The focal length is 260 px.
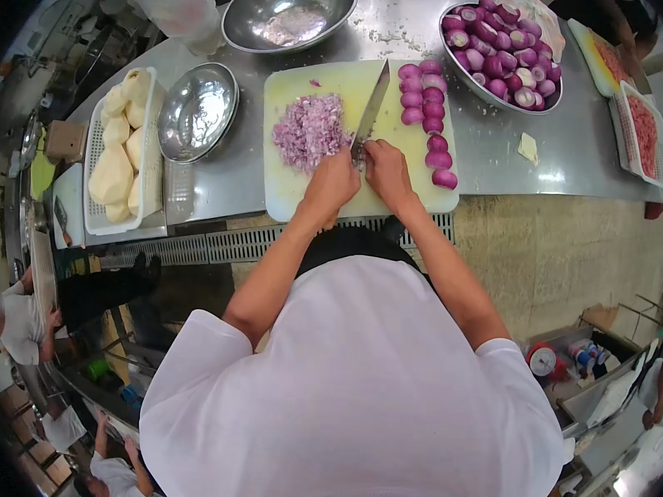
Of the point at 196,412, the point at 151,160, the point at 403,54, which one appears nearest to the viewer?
the point at 196,412

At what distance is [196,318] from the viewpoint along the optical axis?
0.28 meters

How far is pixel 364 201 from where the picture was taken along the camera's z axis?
51.4cm

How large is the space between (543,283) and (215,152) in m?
2.06

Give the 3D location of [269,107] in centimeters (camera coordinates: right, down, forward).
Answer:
(-13.6, -30.0, 47.1)

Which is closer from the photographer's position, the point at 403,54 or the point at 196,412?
the point at 196,412

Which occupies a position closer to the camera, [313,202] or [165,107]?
[313,202]

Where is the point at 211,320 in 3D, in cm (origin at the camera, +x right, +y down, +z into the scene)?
(-15.0, 9.0, 28.5)

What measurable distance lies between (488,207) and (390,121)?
1.21 meters

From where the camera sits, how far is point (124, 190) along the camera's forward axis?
485mm

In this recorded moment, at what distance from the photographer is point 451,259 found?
364 mm

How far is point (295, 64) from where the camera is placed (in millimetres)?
485

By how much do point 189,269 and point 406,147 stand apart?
1692 mm

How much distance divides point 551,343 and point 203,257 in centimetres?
260.6

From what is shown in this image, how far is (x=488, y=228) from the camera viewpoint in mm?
1343

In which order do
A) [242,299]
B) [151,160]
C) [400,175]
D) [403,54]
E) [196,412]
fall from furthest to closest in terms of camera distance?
[151,160] → [403,54] → [400,175] → [242,299] → [196,412]

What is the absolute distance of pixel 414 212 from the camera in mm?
391

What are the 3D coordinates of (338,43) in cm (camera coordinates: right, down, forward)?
(0.8, -49.1, 46.3)

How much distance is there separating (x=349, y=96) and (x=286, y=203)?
0.26 m

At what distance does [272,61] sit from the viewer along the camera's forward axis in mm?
487

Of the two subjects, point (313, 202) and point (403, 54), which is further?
point (403, 54)

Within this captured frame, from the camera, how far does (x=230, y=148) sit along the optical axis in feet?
1.78

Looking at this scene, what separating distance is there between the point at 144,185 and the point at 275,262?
420mm
